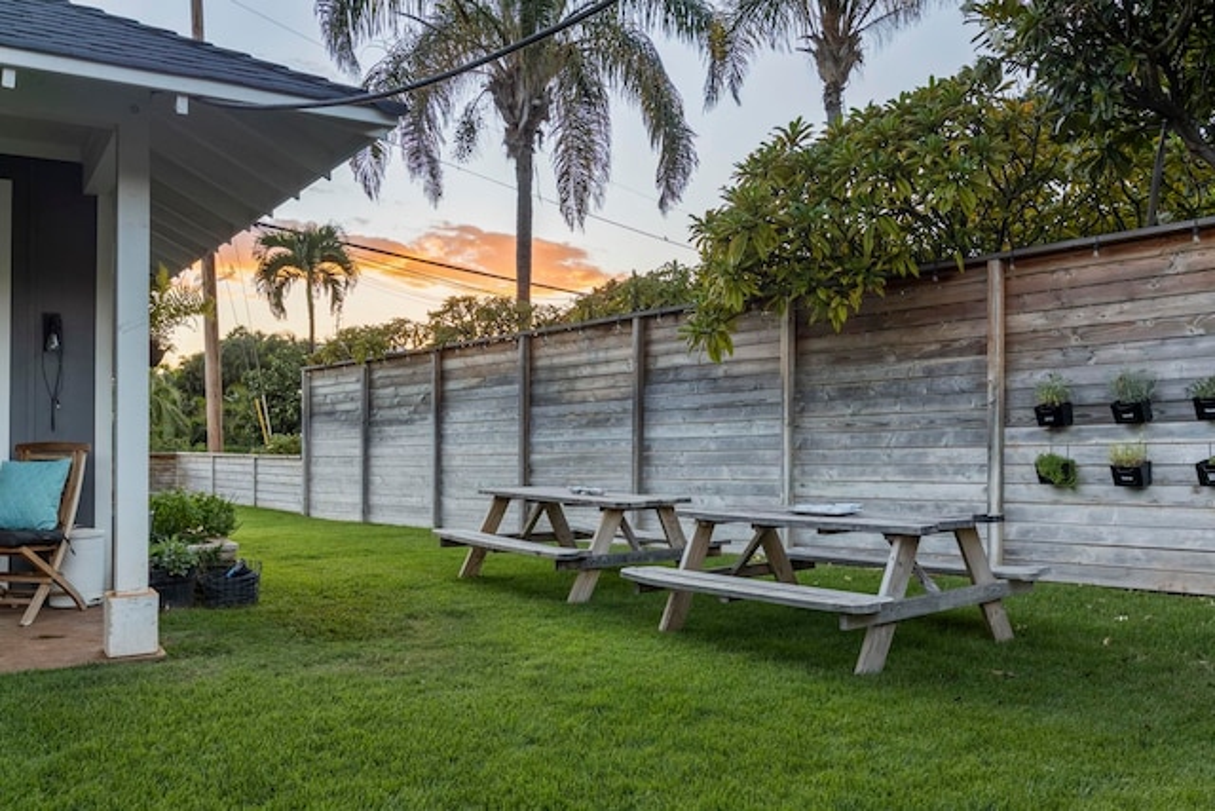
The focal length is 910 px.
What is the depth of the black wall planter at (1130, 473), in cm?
482.8
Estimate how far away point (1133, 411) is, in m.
4.865
